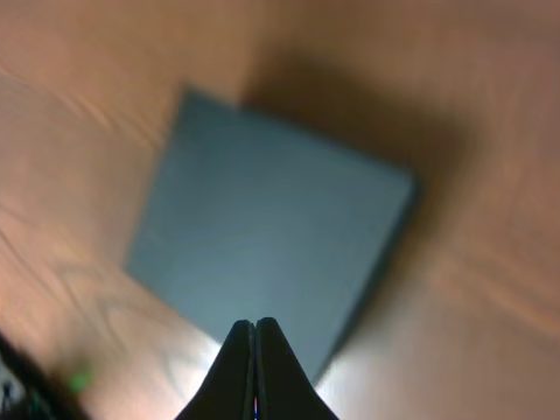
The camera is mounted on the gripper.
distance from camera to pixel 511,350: 11.9 in
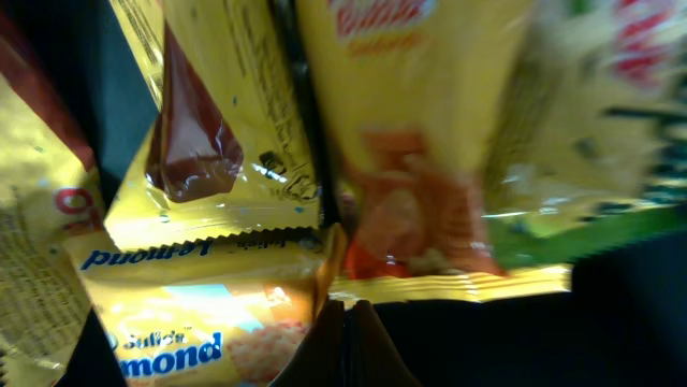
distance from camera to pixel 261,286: 3.4 in
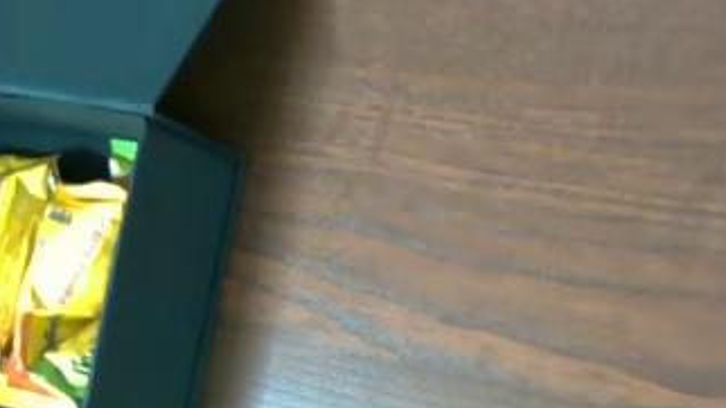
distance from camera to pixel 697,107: 12.0 in
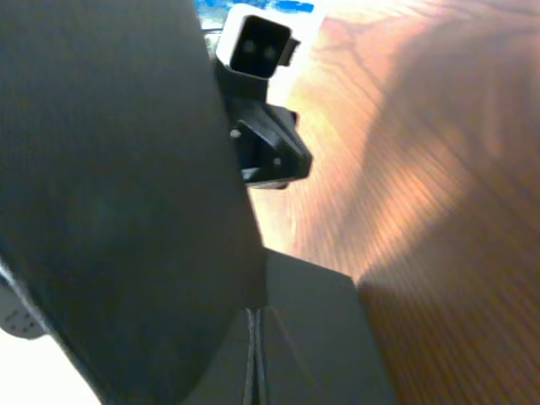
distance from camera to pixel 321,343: 8.9 in
